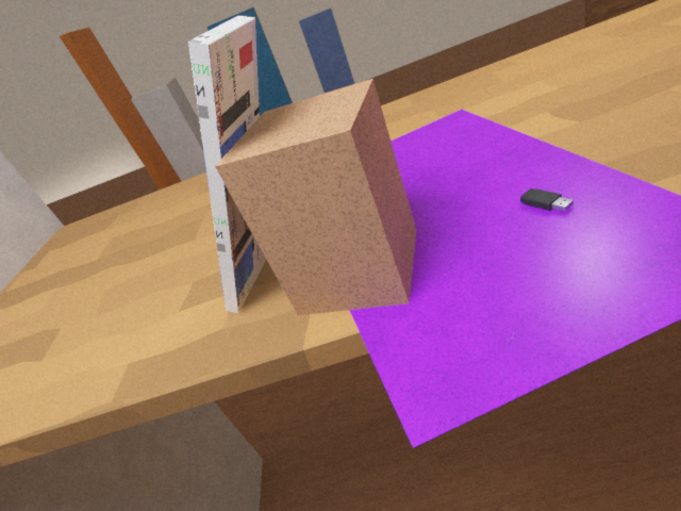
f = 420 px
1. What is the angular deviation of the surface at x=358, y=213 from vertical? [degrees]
0
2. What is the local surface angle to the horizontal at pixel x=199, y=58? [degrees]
90
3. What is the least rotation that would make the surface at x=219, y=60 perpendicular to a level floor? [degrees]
24
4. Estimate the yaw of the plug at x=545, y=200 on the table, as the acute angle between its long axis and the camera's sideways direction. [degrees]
55
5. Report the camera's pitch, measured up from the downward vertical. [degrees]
57
